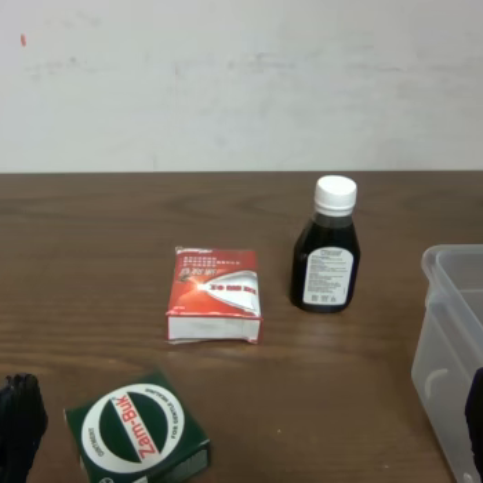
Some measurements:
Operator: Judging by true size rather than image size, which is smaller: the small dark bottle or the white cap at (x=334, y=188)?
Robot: the white cap
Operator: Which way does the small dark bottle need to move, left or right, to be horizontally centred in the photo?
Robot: left
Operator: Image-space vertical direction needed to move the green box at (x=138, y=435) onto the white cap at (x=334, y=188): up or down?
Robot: up
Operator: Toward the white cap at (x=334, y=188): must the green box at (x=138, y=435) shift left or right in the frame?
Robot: right
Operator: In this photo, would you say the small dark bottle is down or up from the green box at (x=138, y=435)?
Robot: up
